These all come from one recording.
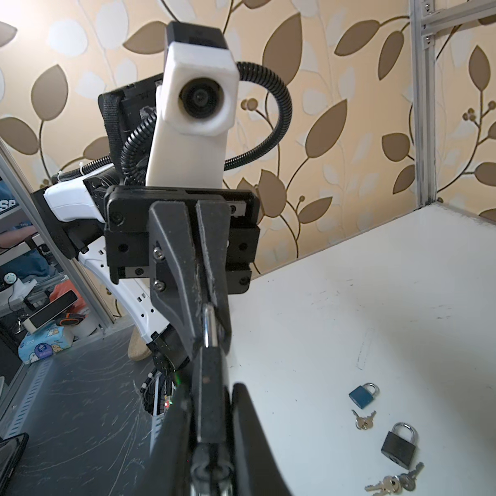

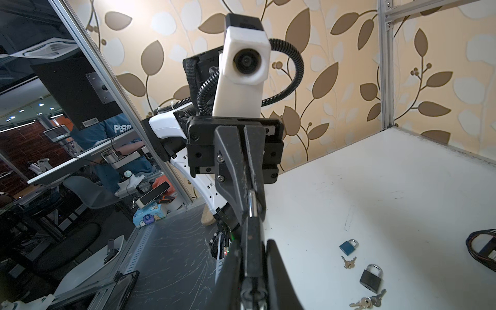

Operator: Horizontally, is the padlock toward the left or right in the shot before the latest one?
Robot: right
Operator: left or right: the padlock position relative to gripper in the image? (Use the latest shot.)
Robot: right
